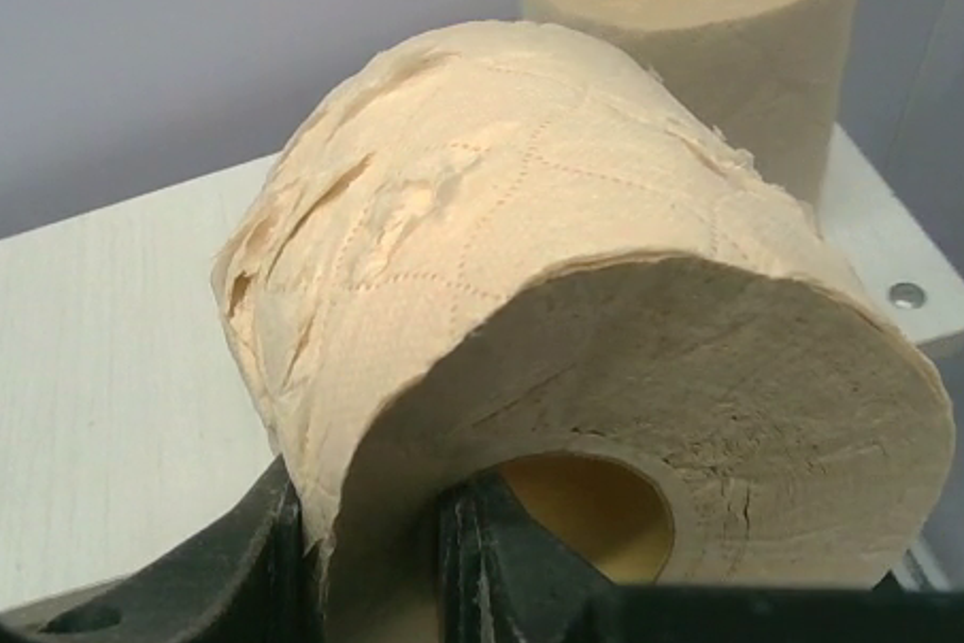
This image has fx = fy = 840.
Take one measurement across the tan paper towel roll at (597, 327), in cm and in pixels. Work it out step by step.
True span ~ 8.1 cm
Edge pixels: (283, 452), (821, 239)
Span in the image = sqrt((821 - 283)**2 + (452 - 239)**2) = 579 px
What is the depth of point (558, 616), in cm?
7.4
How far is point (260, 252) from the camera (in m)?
0.15
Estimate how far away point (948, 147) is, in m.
0.47
